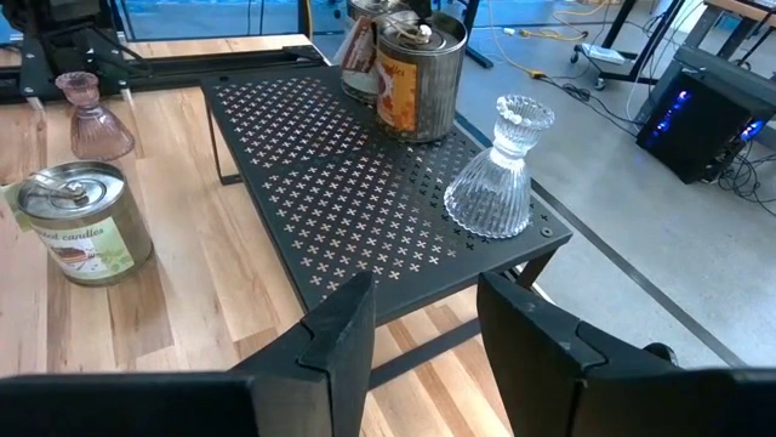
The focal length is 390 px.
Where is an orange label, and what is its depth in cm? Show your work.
Pixel: (397, 83)
Endpoints: (397, 61), (397, 128)
Span in pixels = 128 - 61 = 67 px
Actual span ~ 5.8 cm
Distance = focal length * actual span / span in pixels = 390 * 5.8 / 67 = 33.8 cm
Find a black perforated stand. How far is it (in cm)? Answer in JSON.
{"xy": [346, 186], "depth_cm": 30.9}
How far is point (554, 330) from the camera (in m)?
0.070
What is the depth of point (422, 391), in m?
0.340
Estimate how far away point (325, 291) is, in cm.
23.8
